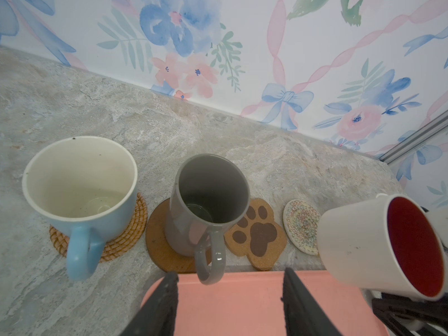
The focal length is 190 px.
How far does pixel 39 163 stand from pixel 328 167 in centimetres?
57.5

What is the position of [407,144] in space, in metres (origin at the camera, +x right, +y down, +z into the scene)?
(0.640, -0.075, 0.647)

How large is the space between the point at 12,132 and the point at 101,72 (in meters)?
0.21

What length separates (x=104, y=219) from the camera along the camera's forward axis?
0.16m

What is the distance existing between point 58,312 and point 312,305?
255 mm

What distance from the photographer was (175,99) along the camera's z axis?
44.8 centimetres

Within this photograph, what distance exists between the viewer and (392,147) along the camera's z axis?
68.3cm

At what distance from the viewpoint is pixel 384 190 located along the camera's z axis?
1.842 feet

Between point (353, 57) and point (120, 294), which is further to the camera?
point (353, 57)

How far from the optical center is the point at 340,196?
46.9cm

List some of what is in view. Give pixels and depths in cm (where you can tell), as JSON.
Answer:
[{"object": "light blue mug", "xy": [79, 186], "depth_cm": 22.0}, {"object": "cream crochet coaster", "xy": [300, 224], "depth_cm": 36.3}, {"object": "brown round coaster", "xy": [160, 247], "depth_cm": 25.1}, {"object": "grey mug", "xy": [210, 203]}, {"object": "paw-print coaster", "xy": [256, 233], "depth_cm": 31.8}, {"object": "woven rattan coaster", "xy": [129, 233]}]

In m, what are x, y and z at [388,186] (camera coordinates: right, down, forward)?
(0.520, 0.056, 0.583)

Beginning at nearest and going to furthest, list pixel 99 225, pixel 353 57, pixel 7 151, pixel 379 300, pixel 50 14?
pixel 99 225 → pixel 379 300 → pixel 7 151 → pixel 50 14 → pixel 353 57

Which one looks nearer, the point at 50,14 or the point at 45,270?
the point at 45,270

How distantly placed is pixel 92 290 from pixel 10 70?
379 millimetres

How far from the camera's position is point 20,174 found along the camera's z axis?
0.823 ft

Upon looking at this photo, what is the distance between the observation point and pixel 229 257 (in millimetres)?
286

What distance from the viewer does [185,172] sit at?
203 mm
